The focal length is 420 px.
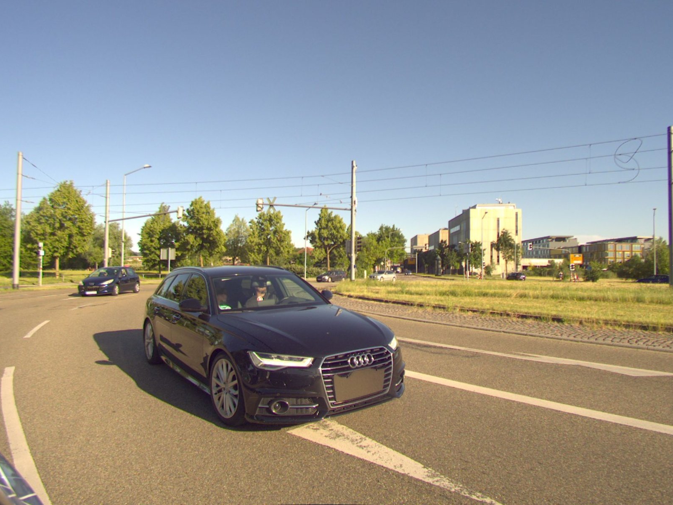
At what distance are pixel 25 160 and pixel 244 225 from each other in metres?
36.0

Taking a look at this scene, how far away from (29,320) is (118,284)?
10734mm

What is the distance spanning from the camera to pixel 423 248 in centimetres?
6966

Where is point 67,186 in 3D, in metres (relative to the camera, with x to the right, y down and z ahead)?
(-27.51, -6.53, 42.12)

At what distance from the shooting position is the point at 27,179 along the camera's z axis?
88.5 ft

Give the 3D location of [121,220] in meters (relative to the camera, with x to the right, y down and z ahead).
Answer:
(-17.74, -2.57, 34.15)

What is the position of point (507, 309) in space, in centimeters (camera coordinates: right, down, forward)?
(460, 148, 1146)

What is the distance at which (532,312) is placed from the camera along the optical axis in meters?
10.9

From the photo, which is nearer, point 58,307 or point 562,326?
point 562,326

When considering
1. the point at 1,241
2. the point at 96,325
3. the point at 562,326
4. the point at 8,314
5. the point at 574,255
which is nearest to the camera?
the point at 562,326

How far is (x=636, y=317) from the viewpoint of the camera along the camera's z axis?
9500 millimetres

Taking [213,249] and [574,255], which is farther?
[574,255]

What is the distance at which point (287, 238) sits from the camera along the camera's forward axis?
54.8 metres

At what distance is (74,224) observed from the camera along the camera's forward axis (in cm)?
4429

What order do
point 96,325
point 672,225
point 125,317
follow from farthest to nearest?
point 672,225 > point 125,317 > point 96,325

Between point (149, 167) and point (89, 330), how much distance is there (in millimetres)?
30277

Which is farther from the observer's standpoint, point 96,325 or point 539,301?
point 539,301

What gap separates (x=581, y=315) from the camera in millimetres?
9933

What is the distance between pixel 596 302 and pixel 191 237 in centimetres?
3931

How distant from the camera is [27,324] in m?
10.5

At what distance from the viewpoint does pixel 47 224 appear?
131 ft

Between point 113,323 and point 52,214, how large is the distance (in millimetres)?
36652

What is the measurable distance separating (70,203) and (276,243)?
22.7m
